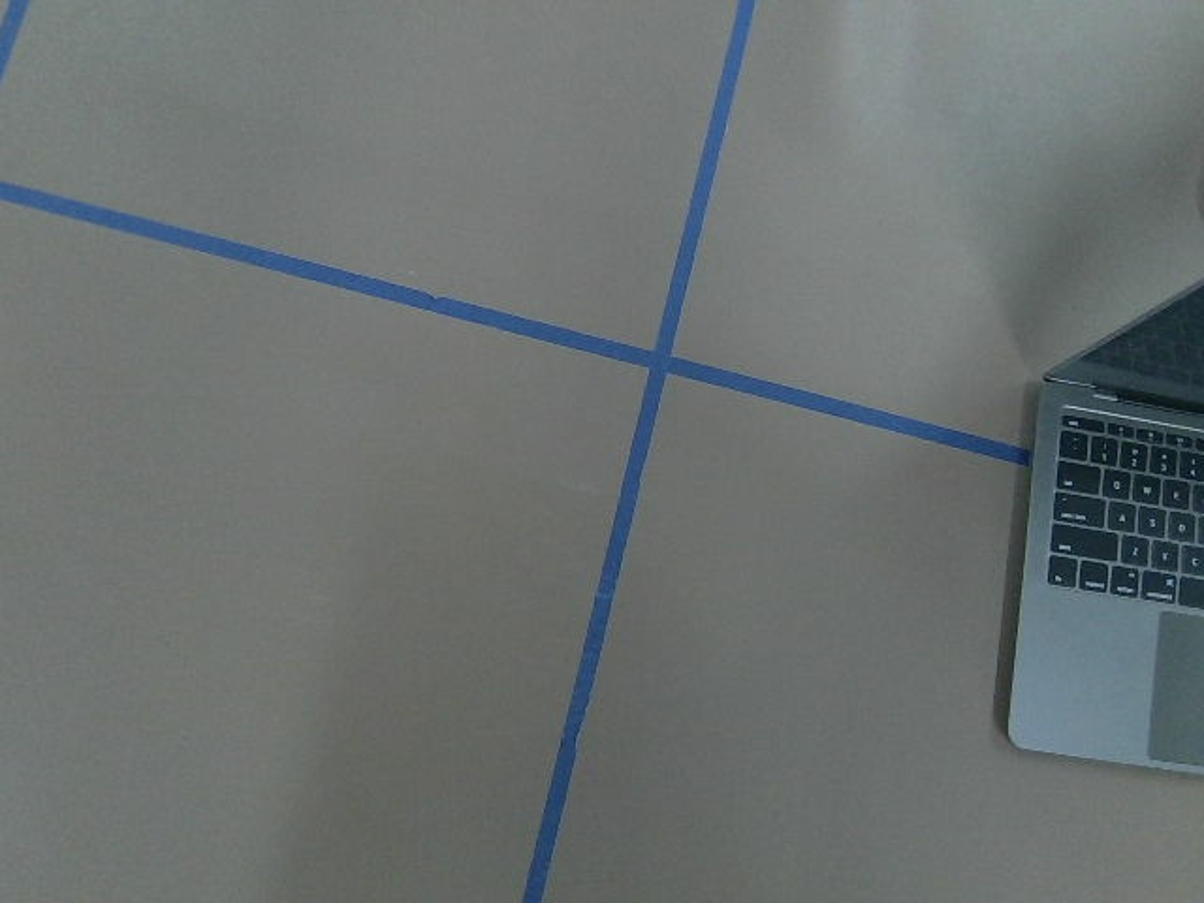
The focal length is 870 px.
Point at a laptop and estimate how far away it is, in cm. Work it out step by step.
Position in the image: (1110, 634)
Edges: (1106, 339), (1106, 760)
Apparent size = 760 - 339 = 421 px
True size ≈ 23.9 cm
Depth = focal length × true size / apparent size = 870 × 23.9 / 421 = 49.4 cm
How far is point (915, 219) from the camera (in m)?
0.53
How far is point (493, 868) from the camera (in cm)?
46.3
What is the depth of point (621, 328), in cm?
50.2
